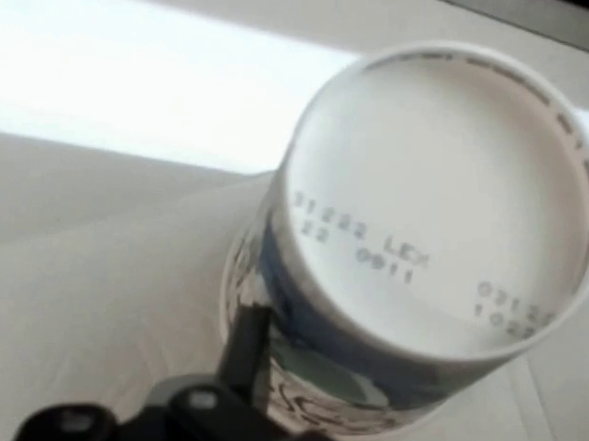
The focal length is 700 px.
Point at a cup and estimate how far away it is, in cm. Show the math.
Pixel: (419, 249)
Edge pixels: (314, 96), (492, 369)
Apparent span = sqrt((492 - 314)**2 + (369 - 96)**2) = 326 px
Physical span ~ 5.7 cm
Depth = focal length * physical span / apparent span = 700 * 5.7 / 326 = 12.2 cm
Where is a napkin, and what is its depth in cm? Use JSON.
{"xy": [72, 316], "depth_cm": 23.3}
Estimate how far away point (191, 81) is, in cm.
25.7
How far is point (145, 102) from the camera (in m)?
0.25
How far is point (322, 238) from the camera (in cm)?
12.1
